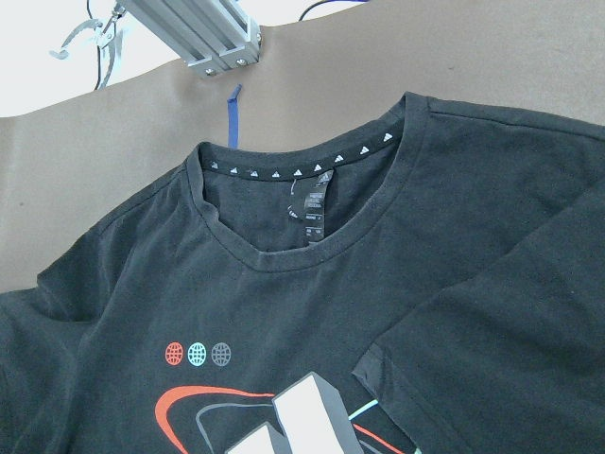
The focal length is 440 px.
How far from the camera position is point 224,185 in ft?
1.226

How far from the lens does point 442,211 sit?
0.296 metres

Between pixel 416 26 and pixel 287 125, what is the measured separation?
0.125 m

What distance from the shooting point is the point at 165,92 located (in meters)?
0.430

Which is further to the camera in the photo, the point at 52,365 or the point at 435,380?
the point at 52,365

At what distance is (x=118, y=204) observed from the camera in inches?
16.82

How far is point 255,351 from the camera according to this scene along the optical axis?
0.327m

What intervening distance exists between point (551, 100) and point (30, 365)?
489 millimetres

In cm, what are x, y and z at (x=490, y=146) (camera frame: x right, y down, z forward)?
(12.5, -5.3, 29.3)

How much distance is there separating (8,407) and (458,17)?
529 mm

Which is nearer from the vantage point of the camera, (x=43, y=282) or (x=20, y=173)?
(x=43, y=282)

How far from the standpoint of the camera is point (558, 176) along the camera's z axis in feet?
0.895

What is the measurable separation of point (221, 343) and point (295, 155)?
159mm

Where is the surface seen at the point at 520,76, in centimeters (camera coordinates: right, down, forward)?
(14.8, -10.2, 29.8)

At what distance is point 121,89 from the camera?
0.458 metres

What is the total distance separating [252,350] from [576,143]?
259 millimetres

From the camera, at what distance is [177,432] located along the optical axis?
0.336 meters

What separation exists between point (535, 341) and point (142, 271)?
0.305 meters

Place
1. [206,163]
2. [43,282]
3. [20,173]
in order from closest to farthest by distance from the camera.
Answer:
[206,163] < [43,282] < [20,173]

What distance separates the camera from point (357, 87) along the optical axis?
347 mm

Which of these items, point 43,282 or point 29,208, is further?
point 29,208

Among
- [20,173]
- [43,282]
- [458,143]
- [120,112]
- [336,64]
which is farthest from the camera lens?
[20,173]

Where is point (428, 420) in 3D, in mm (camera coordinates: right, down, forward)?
(76, 119, 267)
